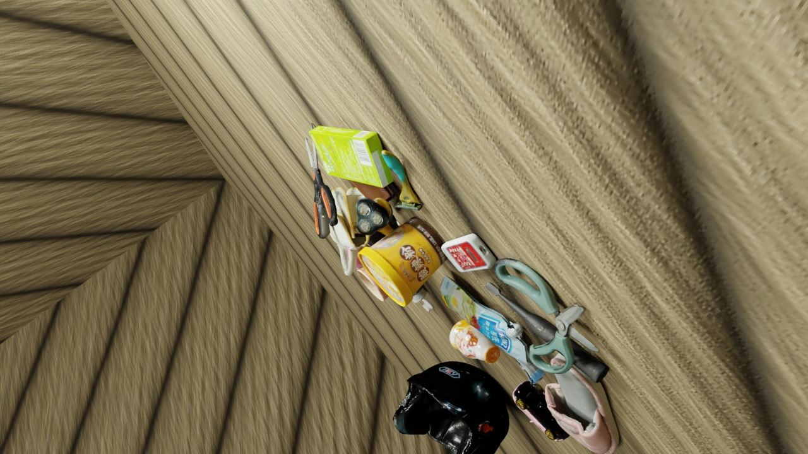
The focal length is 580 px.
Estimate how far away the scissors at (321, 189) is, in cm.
110.8
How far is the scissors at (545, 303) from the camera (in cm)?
76.6
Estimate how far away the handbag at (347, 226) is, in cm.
114.4
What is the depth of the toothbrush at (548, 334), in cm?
81.4
